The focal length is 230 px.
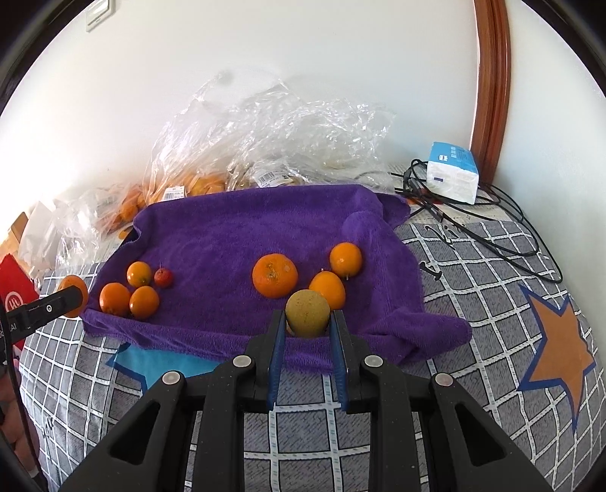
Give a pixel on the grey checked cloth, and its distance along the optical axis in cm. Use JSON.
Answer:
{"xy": [474, 273], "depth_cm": 21.1}

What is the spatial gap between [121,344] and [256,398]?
225mm

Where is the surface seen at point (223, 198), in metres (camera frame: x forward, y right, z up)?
(0.300, -0.116, 0.081)

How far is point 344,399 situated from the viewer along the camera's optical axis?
0.219 feet

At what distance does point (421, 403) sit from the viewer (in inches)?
2.41

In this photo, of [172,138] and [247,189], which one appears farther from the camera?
[172,138]

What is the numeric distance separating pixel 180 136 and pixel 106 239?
241 millimetres

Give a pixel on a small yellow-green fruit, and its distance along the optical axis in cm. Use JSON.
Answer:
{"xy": [307, 312], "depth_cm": 11.0}

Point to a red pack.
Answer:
(13, 280)

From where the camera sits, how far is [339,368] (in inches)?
3.13

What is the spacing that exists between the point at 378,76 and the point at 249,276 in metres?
0.408

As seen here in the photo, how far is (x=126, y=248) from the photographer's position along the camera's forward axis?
24.9 centimetres

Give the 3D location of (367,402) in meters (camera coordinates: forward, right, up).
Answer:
(0.064, 0.020, -0.048)

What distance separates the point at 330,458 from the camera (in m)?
0.116

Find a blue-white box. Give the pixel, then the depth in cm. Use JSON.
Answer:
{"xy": [453, 172], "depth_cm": 29.2}

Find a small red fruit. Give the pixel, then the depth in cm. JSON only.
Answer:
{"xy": [164, 277], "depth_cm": 22.2}

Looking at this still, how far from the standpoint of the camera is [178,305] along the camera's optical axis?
0.212 meters

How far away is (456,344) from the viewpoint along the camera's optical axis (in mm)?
134

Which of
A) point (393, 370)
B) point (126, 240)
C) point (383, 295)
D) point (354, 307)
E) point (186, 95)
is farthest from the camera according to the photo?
point (186, 95)

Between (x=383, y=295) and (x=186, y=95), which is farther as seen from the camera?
(x=186, y=95)

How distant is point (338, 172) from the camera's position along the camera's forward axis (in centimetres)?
34.6
